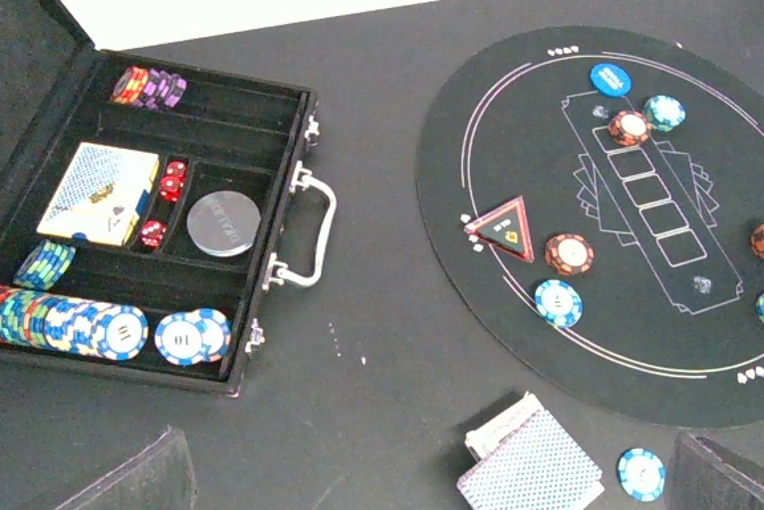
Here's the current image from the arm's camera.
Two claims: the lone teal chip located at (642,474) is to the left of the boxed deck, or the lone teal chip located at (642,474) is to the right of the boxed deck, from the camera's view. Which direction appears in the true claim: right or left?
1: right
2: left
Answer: 1
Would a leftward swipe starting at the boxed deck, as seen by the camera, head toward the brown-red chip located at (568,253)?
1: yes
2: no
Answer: 2
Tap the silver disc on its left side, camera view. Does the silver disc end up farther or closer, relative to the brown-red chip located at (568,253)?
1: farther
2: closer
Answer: 2
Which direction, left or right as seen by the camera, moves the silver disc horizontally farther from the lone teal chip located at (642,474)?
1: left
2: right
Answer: 1
